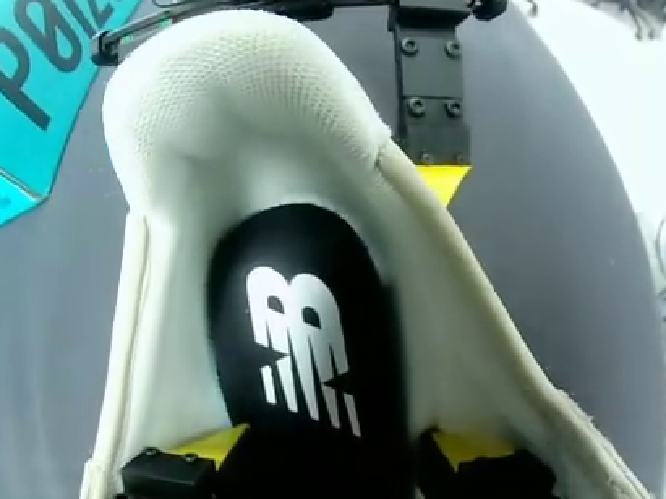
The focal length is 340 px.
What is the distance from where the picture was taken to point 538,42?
204 millimetres

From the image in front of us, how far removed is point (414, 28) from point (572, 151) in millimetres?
138

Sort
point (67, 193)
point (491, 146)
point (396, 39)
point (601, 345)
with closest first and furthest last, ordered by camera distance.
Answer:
point (396, 39)
point (601, 345)
point (491, 146)
point (67, 193)

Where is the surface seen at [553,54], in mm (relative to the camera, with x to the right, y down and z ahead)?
(171, -165, 199)

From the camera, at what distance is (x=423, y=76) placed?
0.10 meters

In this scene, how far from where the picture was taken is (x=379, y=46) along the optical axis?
20.1cm

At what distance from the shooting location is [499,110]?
17.5cm

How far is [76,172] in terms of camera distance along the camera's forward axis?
0.19 m

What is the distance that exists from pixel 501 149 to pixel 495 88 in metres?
0.05

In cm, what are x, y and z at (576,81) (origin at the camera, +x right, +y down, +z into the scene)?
(17.8, -13.6, 18.7)

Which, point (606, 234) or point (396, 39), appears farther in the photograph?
point (606, 234)

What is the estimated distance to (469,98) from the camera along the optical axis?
0.588 feet

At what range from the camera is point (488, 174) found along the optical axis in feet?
0.52

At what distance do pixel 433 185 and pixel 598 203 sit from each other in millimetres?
129

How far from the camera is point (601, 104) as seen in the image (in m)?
0.18

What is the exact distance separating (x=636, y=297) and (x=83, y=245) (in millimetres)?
319

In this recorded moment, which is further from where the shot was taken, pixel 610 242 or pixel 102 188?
pixel 102 188

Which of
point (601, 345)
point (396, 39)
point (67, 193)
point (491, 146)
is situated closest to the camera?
point (396, 39)

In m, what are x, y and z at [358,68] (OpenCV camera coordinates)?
(0.015, -0.114, 0.193)

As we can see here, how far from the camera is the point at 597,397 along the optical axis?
0.379 ft

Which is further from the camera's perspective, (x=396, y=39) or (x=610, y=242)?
(x=610, y=242)

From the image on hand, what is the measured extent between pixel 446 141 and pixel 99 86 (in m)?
0.30

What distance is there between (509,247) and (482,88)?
0.352 feet
